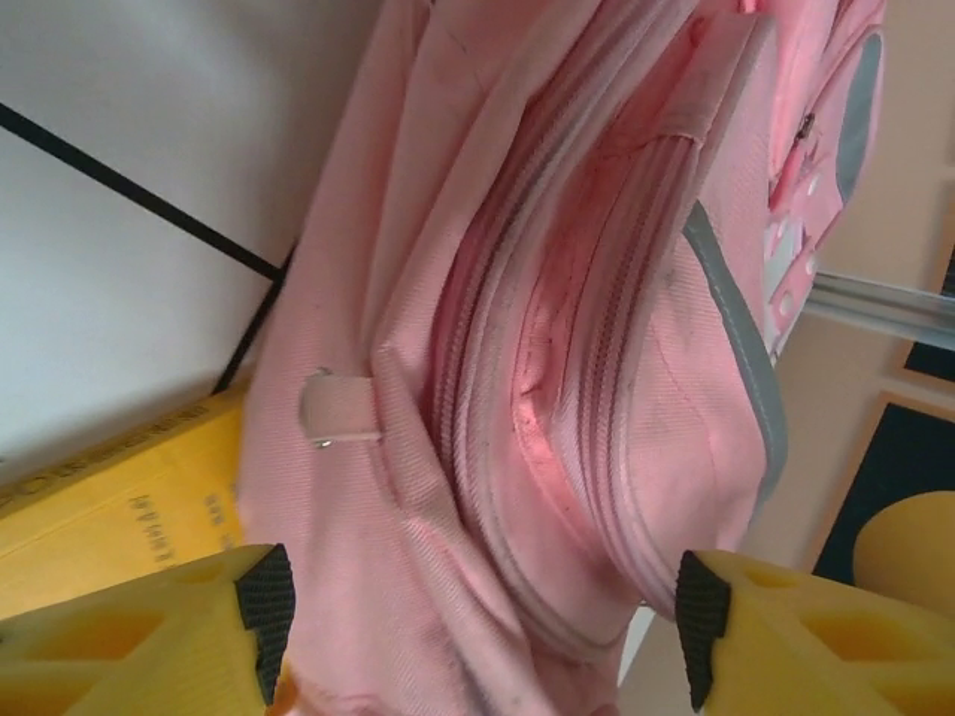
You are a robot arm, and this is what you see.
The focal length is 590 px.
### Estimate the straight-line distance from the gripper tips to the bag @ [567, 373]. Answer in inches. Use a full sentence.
The separation between the fingertips and the bag @ [567, 373] measures 1.9 inches.

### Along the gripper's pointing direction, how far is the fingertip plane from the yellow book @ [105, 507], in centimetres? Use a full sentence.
Along the tool axis, the yellow book @ [105, 507] sits beyond the tool tip by 4.3 centimetres.

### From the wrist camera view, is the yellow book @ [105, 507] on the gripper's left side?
Yes

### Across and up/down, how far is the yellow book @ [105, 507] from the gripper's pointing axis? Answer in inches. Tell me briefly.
Shift 3.6 inches left and 0.9 inches down.

